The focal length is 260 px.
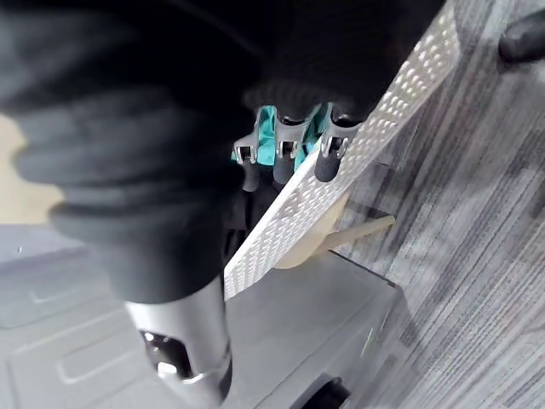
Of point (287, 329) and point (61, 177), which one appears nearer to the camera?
point (61, 177)

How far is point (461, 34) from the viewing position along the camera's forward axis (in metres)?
0.474

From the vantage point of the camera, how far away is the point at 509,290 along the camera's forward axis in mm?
519

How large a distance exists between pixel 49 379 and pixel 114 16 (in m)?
0.459

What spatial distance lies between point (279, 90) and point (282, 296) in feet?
1.684

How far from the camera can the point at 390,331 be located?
2.327ft

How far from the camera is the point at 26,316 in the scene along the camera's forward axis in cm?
40.2

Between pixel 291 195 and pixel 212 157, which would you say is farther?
pixel 291 195

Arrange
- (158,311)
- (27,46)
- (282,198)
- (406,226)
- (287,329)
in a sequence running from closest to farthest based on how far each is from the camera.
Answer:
(27,46)
(158,311)
(282,198)
(287,329)
(406,226)

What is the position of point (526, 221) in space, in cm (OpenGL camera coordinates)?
(48.9, -1.0, -47.9)

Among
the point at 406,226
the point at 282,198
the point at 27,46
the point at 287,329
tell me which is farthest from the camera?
the point at 406,226

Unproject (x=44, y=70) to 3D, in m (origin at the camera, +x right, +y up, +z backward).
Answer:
(-0.031, 0.020, -0.035)

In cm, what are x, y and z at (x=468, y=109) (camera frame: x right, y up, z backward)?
(39.0, 20.5, -49.5)

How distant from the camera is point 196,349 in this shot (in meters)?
0.068

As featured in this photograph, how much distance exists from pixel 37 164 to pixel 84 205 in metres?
0.010

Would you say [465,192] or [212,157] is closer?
[212,157]

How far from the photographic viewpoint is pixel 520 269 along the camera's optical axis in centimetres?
50.0

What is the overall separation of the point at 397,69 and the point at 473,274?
25.94 inches

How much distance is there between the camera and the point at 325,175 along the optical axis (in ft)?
0.552

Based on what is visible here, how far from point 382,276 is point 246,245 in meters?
0.576

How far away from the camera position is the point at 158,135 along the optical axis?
0.144ft

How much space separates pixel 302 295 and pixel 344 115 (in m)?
0.499

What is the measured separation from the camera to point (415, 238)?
2.008 ft
